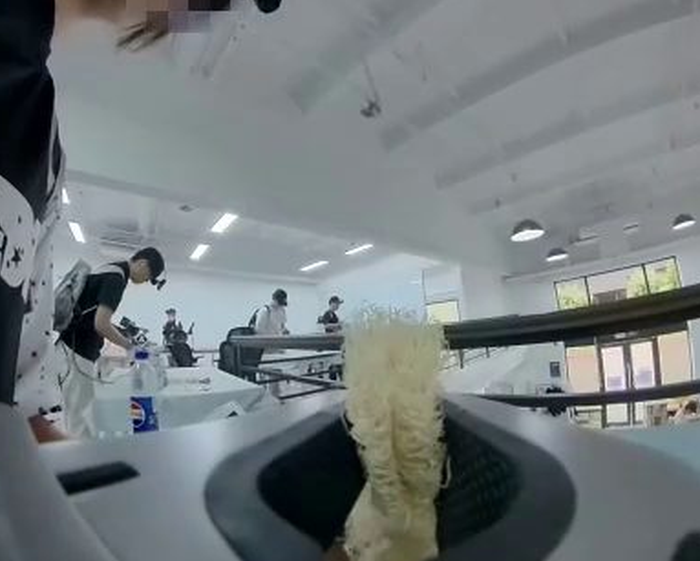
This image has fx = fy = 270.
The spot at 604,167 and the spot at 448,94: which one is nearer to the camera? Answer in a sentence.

The spot at 448,94 is nearer the lens.

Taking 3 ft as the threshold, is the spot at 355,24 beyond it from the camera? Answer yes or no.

Yes

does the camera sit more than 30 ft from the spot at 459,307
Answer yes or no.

No

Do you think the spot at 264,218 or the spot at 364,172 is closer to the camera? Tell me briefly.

The spot at 264,218, it seems.

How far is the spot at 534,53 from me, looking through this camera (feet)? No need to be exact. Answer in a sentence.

The depth is 7 ft.

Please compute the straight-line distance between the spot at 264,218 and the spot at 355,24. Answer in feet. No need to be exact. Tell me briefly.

roughly 7 ft

